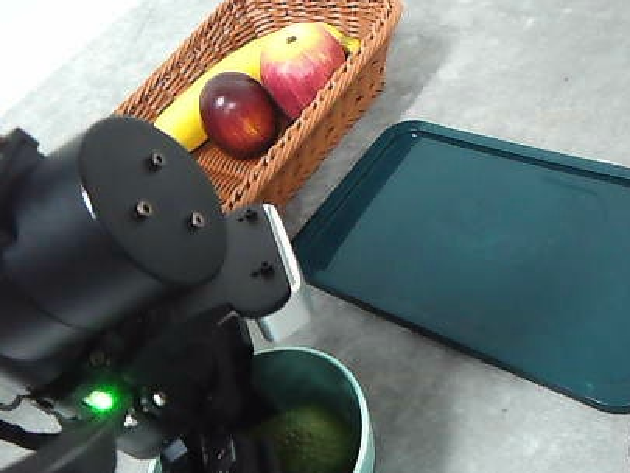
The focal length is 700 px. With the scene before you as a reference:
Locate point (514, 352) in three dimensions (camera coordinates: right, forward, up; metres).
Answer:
(0.113, 0.389, -0.066)

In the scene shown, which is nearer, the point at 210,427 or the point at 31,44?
the point at 210,427

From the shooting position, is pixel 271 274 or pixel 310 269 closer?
pixel 271 274

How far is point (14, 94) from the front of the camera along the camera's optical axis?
2.774ft

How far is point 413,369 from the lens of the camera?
1.351ft

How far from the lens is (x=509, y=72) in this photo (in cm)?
56.0

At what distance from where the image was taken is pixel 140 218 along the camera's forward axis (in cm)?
23.5

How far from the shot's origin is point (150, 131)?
0.837ft

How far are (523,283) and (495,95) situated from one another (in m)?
0.190

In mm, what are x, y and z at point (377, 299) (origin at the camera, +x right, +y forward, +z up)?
(40, 451, -41)

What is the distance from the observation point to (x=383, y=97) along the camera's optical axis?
23.48 inches

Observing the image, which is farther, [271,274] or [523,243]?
[523,243]

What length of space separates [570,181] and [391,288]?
0.459 ft

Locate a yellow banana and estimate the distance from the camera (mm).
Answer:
(192,112), 588 mm

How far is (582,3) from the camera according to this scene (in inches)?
23.01

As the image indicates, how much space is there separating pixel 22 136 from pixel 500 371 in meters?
0.271

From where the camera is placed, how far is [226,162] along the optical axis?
1.948 ft
